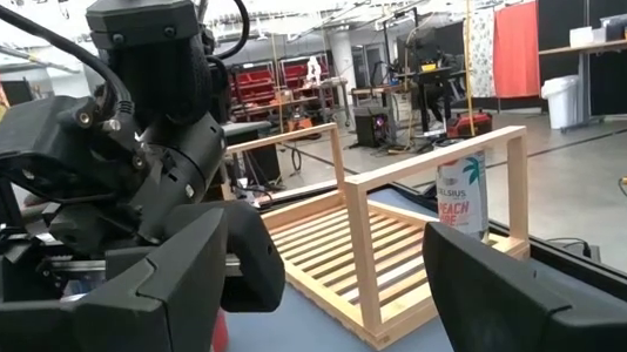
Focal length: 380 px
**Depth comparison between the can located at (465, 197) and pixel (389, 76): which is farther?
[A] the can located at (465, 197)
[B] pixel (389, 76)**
[B] pixel (389, 76)

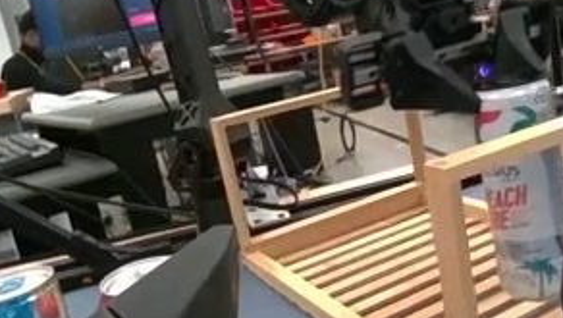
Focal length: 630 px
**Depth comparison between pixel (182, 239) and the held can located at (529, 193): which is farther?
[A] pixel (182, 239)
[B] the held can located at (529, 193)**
[A] pixel (182, 239)

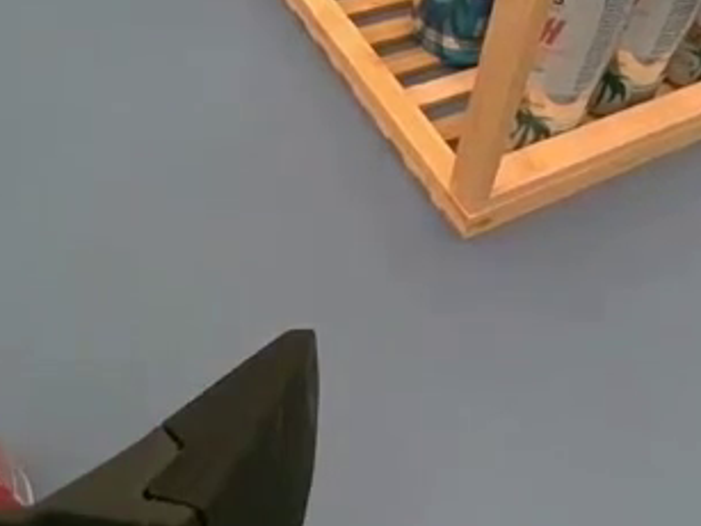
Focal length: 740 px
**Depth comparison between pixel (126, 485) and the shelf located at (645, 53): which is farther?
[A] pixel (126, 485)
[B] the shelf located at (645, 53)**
[B] the shelf located at (645, 53)

